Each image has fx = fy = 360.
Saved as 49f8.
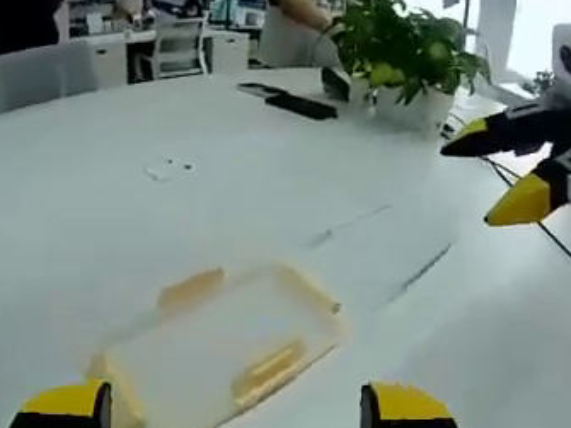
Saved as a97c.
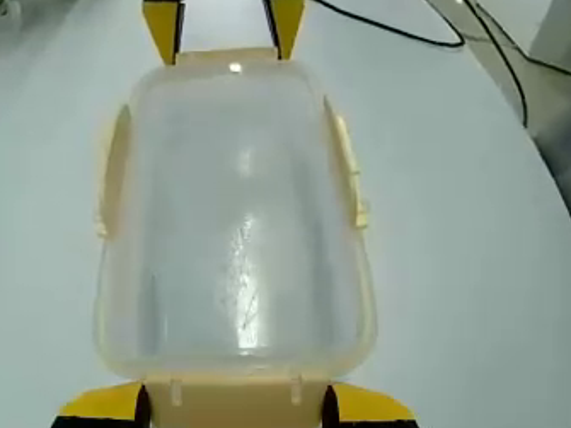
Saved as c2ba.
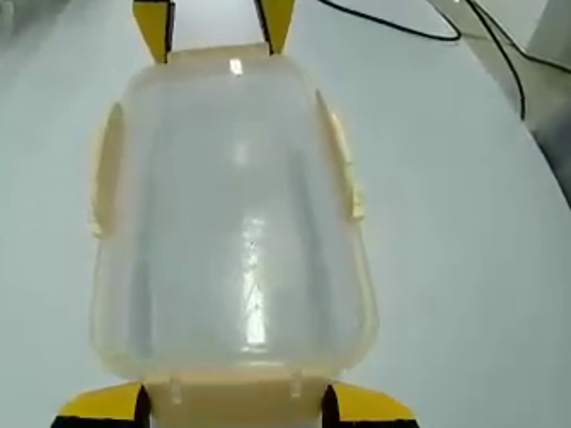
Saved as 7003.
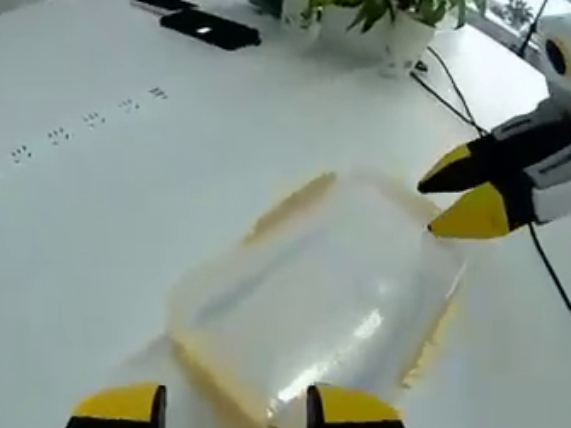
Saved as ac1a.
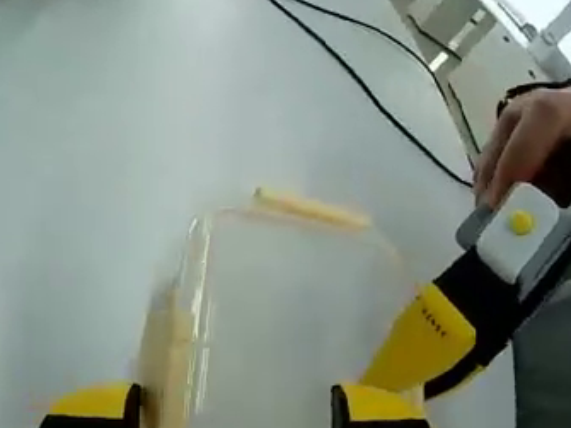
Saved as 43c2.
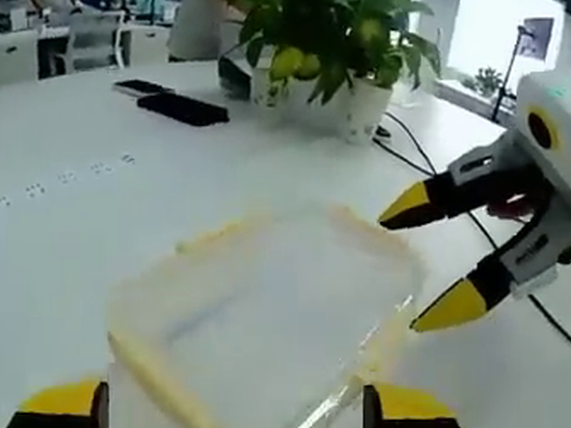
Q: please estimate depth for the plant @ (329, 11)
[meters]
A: 0.500 m
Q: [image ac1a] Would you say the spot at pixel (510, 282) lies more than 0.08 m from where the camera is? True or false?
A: true
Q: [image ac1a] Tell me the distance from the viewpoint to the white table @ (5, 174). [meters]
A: 0.167 m
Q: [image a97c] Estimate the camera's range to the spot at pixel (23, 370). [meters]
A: 0.163 m
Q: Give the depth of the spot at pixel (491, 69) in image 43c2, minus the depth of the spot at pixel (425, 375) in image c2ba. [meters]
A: 3.826 m
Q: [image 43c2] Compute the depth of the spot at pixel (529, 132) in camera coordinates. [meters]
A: 0.173 m
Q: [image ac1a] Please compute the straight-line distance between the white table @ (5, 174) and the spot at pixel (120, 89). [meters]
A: 0.107 m
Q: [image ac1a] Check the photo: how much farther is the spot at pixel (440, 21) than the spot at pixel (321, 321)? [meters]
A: 2.736 m
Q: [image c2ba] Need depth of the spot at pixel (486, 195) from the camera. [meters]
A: 0.254 m
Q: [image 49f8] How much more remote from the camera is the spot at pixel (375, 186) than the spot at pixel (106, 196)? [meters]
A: 0.110 m
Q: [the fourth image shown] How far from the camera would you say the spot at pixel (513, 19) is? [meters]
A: 3.134 m
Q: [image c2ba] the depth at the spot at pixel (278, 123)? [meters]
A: 0.256 m
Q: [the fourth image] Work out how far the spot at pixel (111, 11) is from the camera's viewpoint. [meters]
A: 0.548 m
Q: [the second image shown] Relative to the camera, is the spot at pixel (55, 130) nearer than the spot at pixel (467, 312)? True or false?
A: false
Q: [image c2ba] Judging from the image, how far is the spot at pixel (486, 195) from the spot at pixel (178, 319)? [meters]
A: 0.241 m
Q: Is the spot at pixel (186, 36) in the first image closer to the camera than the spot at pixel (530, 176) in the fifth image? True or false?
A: false
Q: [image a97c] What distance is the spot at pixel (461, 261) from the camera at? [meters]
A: 0.229 m
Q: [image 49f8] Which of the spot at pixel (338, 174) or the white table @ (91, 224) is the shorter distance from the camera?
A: the white table @ (91, 224)
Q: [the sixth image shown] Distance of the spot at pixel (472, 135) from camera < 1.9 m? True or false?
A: true
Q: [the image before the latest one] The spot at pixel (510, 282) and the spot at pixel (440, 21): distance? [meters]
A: 3.751 m
